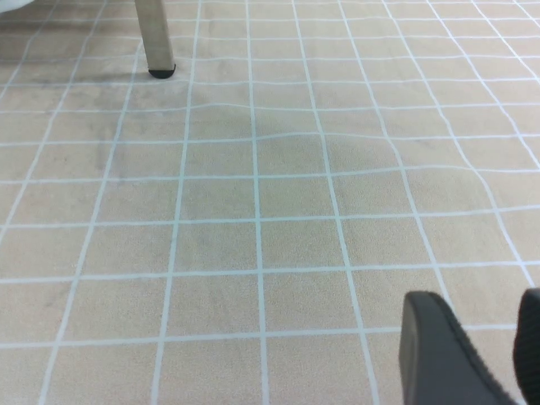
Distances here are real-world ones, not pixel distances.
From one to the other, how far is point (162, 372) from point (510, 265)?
194 millimetres

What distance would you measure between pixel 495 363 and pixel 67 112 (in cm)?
33.7

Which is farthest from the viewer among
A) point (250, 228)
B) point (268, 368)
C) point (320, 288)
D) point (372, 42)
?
point (372, 42)

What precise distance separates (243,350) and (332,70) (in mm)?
277

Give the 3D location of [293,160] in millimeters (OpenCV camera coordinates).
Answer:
(16, -29, 351)

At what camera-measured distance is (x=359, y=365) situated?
0.238 metres

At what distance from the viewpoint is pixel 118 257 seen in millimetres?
290

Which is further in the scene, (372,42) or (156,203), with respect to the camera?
(372,42)

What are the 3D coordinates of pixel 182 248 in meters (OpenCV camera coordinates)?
(-0.050, 0.027, 0.294)

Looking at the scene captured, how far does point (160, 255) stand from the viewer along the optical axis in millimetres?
290

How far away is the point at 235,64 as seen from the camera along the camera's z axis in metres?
0.450

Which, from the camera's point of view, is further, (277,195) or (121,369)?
(277,195)

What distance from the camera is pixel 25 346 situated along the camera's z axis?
0.249 meters

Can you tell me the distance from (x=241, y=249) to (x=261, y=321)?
1.98 inches

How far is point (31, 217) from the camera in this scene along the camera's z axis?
12.32 inches

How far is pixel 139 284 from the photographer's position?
27.6 cm

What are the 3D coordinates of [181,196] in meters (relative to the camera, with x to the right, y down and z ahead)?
(-0.056, -0.004, 0.326)

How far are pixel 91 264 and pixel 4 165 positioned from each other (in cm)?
11.8

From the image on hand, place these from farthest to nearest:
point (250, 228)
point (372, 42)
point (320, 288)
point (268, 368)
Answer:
point (372, 42), point (250, 228), point (320, 288), point (268, 368)

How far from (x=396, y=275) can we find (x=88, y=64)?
0.324m

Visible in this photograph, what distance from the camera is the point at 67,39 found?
48.3 centimetres

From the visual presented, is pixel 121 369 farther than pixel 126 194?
No

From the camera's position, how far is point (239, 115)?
393 millimetres
